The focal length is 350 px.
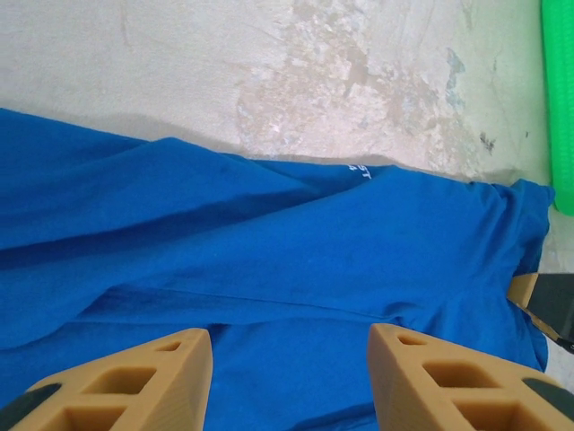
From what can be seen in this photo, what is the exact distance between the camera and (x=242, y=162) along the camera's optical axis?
0.20 m

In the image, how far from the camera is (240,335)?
203mm

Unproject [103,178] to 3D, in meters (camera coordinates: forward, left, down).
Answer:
(0.163, 0.084, -0.016)

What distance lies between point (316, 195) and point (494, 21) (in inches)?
13.52

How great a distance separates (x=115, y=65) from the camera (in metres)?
0.18

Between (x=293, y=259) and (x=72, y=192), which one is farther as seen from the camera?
(x=293, y=259)

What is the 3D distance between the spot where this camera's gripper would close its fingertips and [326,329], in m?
0.15

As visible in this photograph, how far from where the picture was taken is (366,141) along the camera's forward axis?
275 millimetres

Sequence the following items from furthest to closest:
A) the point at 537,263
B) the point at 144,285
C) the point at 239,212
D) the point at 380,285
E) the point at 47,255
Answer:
the point at 537,263, the point at 380,285, the point at 239,212, the point at 144,285, the point at 47,255

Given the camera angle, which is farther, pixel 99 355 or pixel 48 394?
pixel 99 355

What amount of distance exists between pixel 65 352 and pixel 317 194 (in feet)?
0.52

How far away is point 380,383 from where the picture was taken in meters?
0.08

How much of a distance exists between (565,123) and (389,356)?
1.691ft

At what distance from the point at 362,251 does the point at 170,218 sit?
0.14m

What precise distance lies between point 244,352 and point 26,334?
10.8cm

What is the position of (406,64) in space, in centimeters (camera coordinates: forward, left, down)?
(30.5, -10.8, -13.1)

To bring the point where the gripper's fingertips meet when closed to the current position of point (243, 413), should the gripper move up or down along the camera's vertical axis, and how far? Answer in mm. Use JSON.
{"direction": "down", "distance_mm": 81}

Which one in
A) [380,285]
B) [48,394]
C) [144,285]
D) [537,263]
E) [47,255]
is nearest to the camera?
[48,394]

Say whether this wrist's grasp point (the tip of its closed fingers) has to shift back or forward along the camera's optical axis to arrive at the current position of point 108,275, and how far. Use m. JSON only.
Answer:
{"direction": "forward", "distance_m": 0.064}

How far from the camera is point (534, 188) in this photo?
15.22 inches

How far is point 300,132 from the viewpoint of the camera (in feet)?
0.78

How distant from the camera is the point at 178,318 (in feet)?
0.58

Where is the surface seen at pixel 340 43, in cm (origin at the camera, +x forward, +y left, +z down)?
(26.1, -4.3, -12.7)

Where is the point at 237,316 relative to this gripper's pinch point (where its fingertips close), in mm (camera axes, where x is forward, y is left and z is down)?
(101, 27, 23)

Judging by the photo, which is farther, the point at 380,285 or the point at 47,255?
the point at 380,285

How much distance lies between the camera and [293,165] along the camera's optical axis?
0.23 meters

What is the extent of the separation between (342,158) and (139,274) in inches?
6.39
